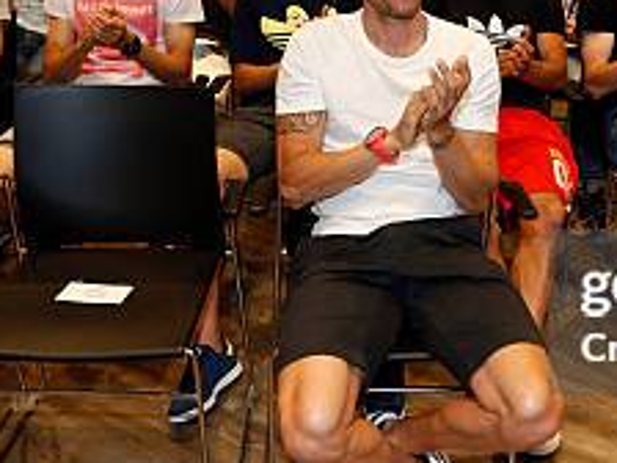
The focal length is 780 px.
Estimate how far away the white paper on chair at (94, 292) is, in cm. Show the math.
Edges: (58, 291), (130, 295)
True span ≈ 17.0 cm
Span in pixels = √((130 - 58)² + (295 - 291)²) = 72 px
Distance from the camera = focal length · true span / span in pixels = 780 · 17.0 / 72 = 184.2 cm
